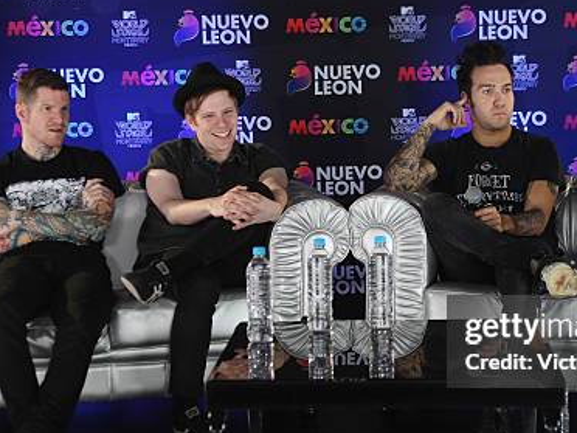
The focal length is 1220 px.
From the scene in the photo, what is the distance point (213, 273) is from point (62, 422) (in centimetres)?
70

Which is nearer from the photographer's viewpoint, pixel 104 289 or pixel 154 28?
pixel 104 289

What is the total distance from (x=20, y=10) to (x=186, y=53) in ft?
2.45

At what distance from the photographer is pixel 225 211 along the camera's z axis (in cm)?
390

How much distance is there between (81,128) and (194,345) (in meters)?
2.10

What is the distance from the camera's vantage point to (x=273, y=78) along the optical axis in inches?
213

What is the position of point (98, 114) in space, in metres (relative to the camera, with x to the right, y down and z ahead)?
(-0.84, -0.45, 5.48)

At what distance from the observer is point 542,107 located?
5.32m

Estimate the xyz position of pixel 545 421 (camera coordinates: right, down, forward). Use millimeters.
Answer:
(567, 453, 2667)

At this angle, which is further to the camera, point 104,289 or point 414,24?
point 414,24

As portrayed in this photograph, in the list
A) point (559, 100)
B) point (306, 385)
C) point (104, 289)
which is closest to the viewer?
point (306, 385)

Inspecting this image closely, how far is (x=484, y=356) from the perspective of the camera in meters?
2.86

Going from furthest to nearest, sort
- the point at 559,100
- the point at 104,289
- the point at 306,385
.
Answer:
the point at 559,100
the point at 104,289
the point at 306,385

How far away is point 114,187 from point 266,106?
1417 millimetres

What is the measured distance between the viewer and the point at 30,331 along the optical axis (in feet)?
12.2

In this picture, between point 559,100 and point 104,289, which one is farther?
point 559,100

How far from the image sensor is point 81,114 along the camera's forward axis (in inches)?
216

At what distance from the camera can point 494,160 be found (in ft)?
13.5

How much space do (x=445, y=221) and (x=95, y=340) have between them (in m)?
1.16

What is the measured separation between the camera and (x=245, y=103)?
213 inches

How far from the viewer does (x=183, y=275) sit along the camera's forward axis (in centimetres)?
382

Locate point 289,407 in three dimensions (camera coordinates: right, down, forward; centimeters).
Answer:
(0, 42, 268)

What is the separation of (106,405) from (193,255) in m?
0.77
